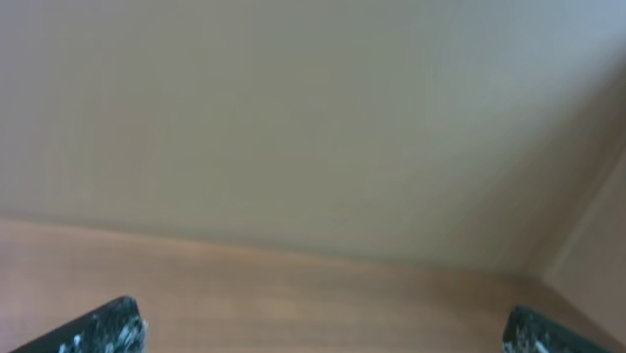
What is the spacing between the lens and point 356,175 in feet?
2.351

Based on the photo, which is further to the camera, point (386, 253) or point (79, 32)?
point (386, 253)

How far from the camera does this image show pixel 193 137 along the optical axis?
1.995 ft

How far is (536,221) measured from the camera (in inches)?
35.67

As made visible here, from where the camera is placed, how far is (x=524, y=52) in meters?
0.706

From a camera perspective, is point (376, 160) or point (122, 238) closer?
point (122, 238)

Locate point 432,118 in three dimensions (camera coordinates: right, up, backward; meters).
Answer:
(0.226, 0.109, -0.710)

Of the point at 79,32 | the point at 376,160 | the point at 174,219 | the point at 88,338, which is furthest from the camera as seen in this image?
the point at 376,160

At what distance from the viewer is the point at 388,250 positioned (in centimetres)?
81.3

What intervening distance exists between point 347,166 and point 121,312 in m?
0.627

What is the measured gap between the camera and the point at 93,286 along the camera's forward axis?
1.653ft

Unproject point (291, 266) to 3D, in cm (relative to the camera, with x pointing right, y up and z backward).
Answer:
(-3.8, -16.3, -69.0)

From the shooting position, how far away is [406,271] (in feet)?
2.670

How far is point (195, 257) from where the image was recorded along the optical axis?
62.9 cm

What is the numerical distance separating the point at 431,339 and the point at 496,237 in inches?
15.16

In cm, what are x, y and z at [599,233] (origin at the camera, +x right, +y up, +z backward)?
(71.4, -14.2, -90.8)

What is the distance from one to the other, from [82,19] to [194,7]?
0.462ft

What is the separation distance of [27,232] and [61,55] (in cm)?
25.7

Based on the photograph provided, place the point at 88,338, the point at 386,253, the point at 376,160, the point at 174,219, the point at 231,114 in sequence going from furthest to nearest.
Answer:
the point at 386,253
the point at 376,160
the point at 174,219
the point at 231,114
the point at 88,338

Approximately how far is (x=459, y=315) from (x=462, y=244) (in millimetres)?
204

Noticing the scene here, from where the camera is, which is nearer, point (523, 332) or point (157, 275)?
point (523, 332)

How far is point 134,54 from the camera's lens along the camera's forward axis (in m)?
0.540

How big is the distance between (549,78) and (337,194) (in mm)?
487
